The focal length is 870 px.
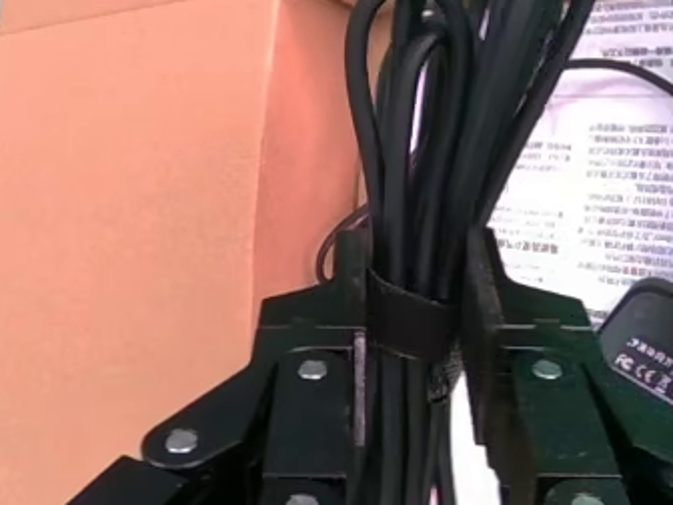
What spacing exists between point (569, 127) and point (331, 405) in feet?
0.617

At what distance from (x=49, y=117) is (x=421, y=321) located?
0.282 m

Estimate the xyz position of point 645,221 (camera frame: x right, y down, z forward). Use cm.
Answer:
(9.3, -0.9, 25.7)

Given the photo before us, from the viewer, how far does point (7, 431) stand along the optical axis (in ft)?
1.282

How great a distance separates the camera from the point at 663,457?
0.103 metres

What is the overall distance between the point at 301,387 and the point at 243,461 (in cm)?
1.3

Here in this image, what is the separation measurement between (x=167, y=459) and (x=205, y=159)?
228mm

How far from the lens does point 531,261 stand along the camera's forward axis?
0.917ft

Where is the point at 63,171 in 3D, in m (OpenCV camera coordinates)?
(-0.117, -0.035, 0.377)

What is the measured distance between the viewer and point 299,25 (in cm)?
30.0

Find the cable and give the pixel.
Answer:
(471, 113)

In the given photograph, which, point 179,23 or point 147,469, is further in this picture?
point 179,23

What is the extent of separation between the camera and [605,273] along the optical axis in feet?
0.865

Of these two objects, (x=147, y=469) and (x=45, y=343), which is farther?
(x=45, y=343)

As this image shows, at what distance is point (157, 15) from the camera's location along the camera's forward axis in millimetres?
346

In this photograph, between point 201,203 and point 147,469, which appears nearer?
point 147,469

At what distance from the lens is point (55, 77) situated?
0.386m

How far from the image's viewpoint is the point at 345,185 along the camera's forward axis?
0.314m
